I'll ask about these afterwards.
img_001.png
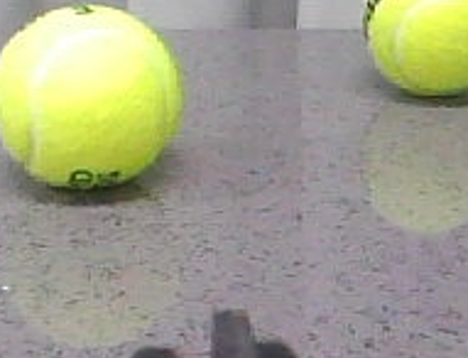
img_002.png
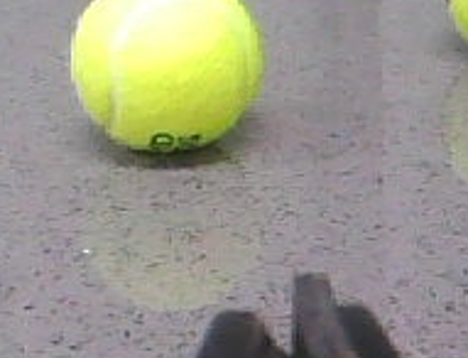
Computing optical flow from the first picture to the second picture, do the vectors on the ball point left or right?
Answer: right
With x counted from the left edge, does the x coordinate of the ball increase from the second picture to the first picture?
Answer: no
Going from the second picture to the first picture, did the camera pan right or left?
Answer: right
